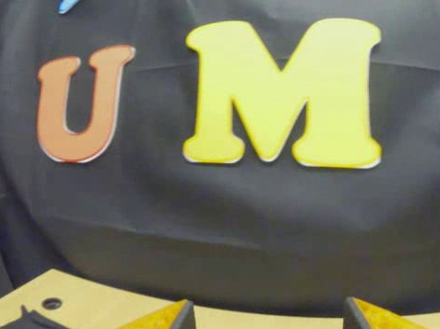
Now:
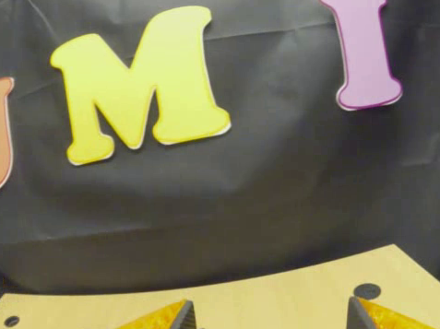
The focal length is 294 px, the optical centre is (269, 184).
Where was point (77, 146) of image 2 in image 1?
[198, 141]
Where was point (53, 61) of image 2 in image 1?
[189, 40]
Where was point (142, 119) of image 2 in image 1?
[284, 130]
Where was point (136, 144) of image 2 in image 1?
[270, 156]
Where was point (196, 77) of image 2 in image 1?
[356, 100]
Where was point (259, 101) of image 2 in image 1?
[412, 142]
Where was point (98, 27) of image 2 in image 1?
[251, 16]
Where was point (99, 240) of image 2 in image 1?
[191, 246]
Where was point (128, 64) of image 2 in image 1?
[281, 67]
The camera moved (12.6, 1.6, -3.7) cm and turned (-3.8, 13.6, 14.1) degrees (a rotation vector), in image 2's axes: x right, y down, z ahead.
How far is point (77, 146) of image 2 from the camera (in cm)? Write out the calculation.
In image 1: (198, 141)
Lens distortion: too large to triangulate
Depth ≈ 51.6 cm
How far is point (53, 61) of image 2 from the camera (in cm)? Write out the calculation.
In image 1: (189, 40)
Lens distortion: too large to triangulate
Depth ≈ 46.3 cm
